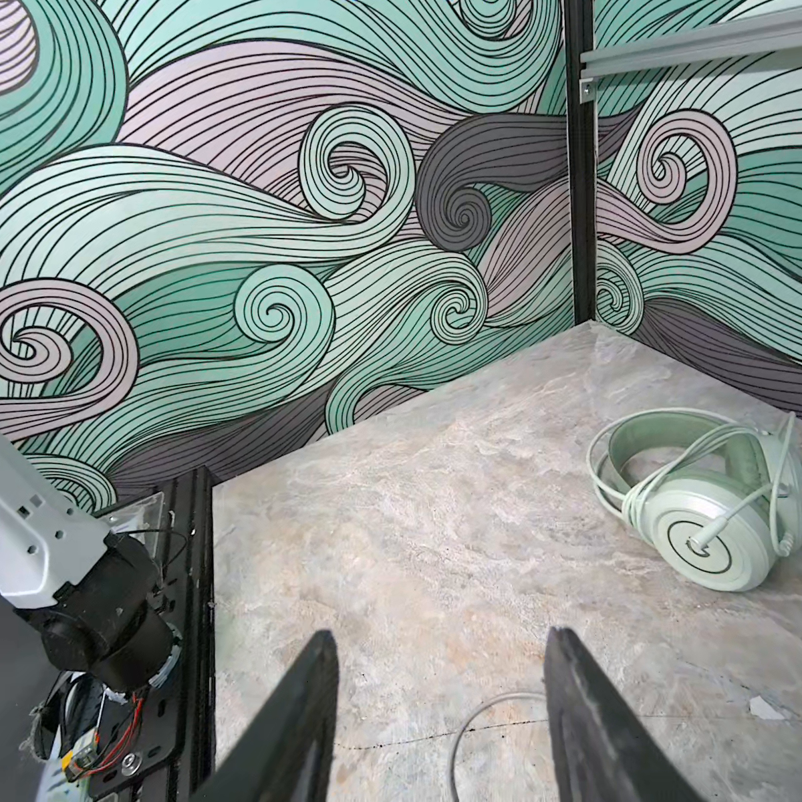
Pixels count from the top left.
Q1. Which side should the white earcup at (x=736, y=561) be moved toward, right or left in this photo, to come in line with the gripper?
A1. left

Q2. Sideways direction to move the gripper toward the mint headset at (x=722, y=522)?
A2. right

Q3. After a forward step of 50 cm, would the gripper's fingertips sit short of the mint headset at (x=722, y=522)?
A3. no

